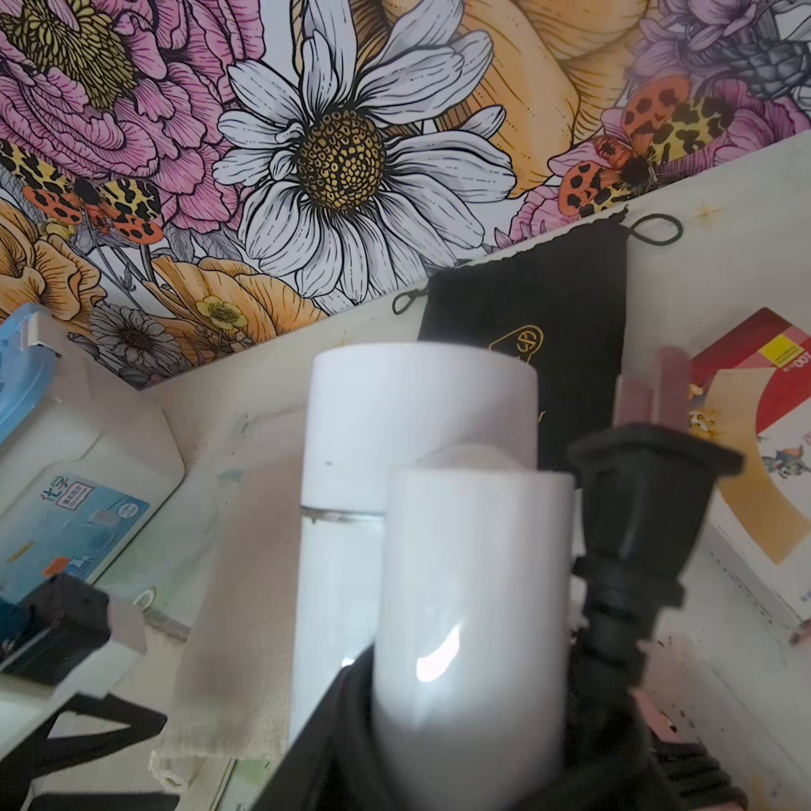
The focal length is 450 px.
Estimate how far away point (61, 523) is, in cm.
46.3
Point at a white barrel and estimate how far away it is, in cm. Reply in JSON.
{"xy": [471, 640], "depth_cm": 6.7}
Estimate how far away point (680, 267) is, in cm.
35.9
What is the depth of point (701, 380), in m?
0.260
